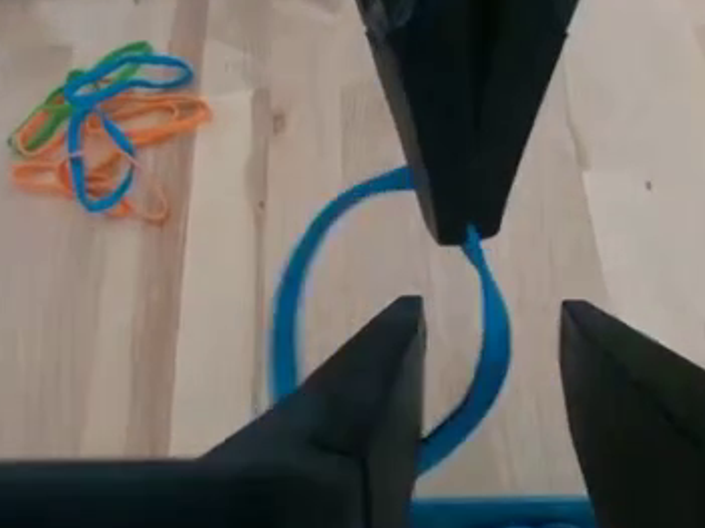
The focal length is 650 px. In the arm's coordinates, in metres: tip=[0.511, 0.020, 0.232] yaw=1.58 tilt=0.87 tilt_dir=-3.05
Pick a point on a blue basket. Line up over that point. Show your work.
Blue basket: pixel (454, 522)
Going straight down, the gripper lands at: (504, 486)
Gap right in the picture ≈ -0.022 m
Gap up in the picture ≈ -0.017 m
Picture right, in the arm's axes = (cos(yaw), sin(yaw)) = (cos(1.58), sin(1.58)) = (-0.009, 1.000)
Picture up, in the arm's axes = (-sin(yaw), cos(yaw)) = (-1.000, -0.009)
Move = gap right × picture right + gap up × picture up = -0.022 × (-0.009, 1.000) + (-0.017) × (-1.000, -0.009) = (0.017, -0.022) m
New position = tip + move = (0.511, 0.020) + (0.017, -0.022) = (0.528, -0.002) m
Length of the move = √(0.017² + (-0.022)²) = 0.028 m
Lined up already (within 0.02 m)? 0.028 ≥ 0.02, so no
